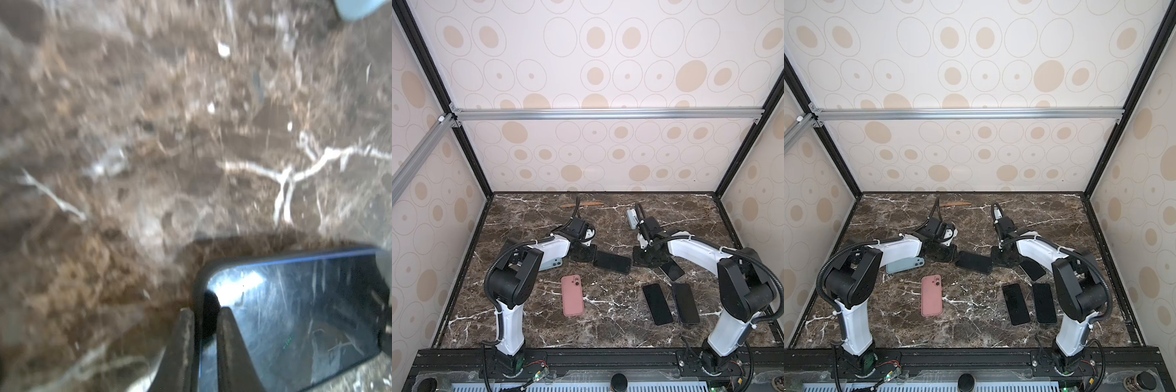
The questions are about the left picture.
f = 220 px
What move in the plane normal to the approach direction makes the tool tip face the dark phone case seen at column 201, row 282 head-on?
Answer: Left by 0.1 cm and up by 1.5 cm
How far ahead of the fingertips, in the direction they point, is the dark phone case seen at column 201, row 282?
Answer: 0.7 cm
